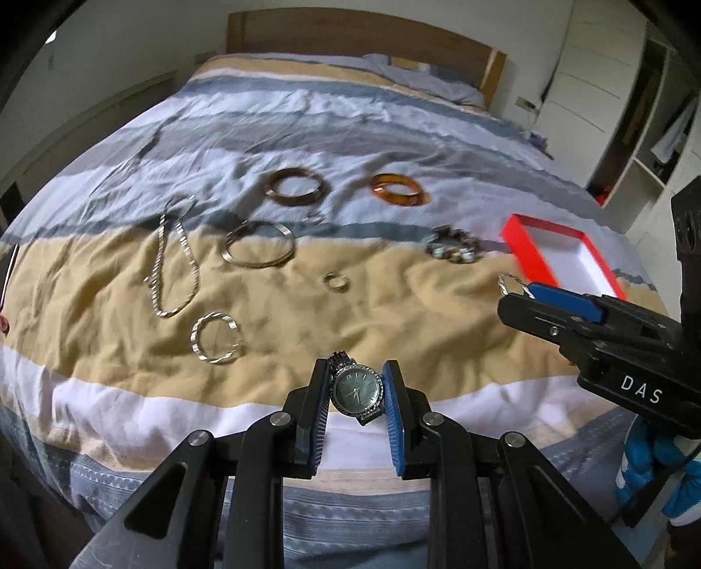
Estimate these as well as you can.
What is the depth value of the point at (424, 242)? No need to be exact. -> ~28 centimeters
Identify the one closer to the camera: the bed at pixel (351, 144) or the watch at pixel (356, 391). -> the watch
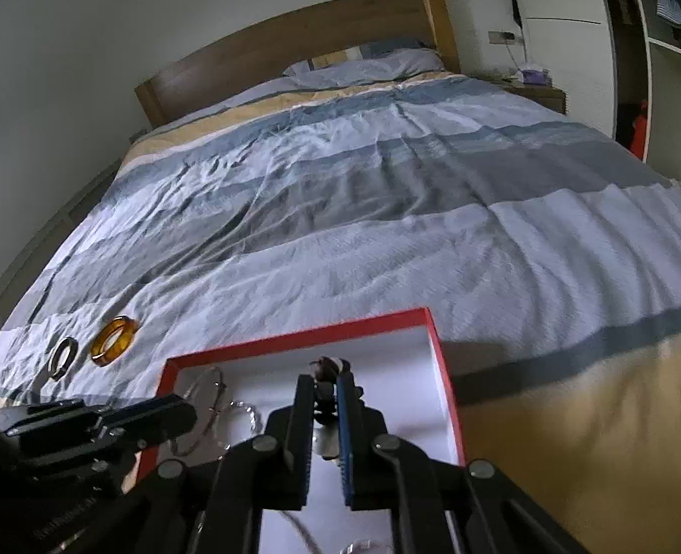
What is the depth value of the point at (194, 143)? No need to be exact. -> ~112 centimeters
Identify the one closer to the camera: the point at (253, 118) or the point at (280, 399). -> the point at (280, 399)
